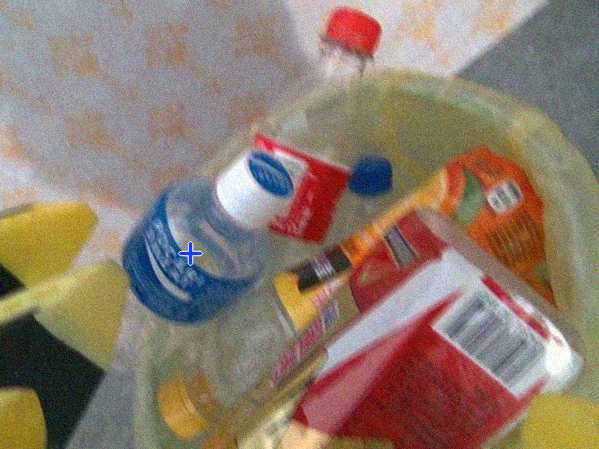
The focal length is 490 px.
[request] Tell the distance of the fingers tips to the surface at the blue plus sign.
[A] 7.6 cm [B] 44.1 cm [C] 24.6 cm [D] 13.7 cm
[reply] [D] 13.7 cm
